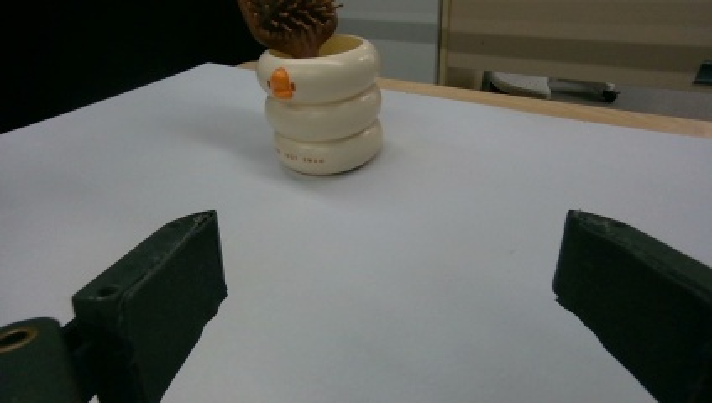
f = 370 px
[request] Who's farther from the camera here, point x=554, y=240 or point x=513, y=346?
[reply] point x=554, y=240
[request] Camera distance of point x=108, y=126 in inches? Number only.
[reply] 17.9
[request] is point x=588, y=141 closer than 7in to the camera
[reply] no
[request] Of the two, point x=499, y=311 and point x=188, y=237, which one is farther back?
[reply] point x=499, y=311
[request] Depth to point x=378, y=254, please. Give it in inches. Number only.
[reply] 9.5
